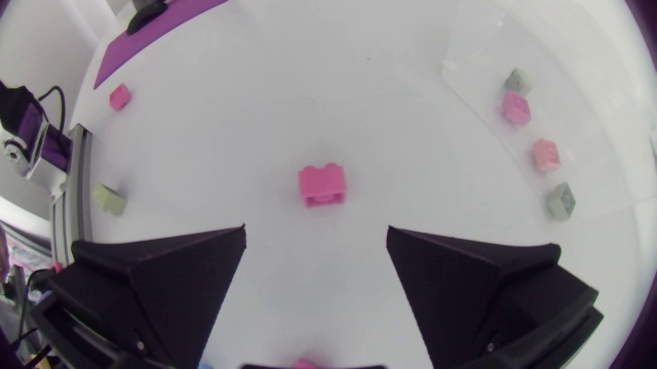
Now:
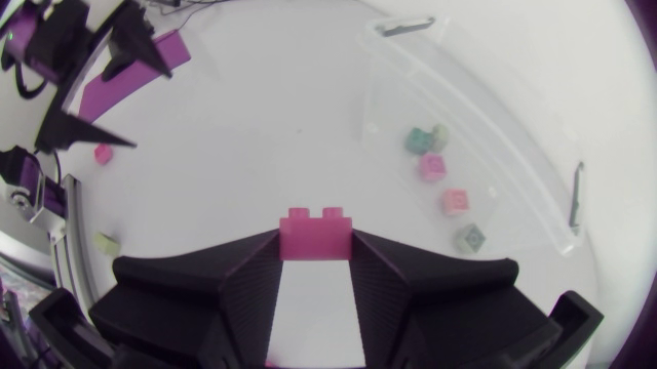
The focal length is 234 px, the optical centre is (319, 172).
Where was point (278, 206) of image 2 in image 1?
[341, 148]
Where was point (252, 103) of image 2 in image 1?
[302, 38]
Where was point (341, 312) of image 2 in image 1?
hidden
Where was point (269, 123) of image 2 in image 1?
[324, 57]
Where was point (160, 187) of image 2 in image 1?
[183, 128]
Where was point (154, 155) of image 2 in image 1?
[180, 95]
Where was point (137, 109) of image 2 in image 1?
[163, 55]
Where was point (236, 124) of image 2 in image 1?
[284, 58]
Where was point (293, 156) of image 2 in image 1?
[357, 91]
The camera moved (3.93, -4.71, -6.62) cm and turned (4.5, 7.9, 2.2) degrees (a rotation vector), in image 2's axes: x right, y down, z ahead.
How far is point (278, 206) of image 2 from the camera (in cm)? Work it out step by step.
In image 1: (341, 148)
Lens distortion: small
Without the rotation = (341, 148) rotated by (-4.5, -7.9, -2.2) degrees = (308, 166)
Parallax in y = 166 - 206 = -40 px
Pixels from centre = 166 - 172 = -6 px
Depth = (focal length * move down - pixels from centre * move ahead) / parallax = (234 * (-4.71) - (-6) * (-6.62)) / (-40) = (-1102.14 - 39.72) / (-40) = -1141.86 / (-40) = 28.5 cm
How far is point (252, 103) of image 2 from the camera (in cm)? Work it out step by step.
In image 1: (302, 38)
Lens distortion: too large to triangulate
Depth by eye ~ 35.7 cm
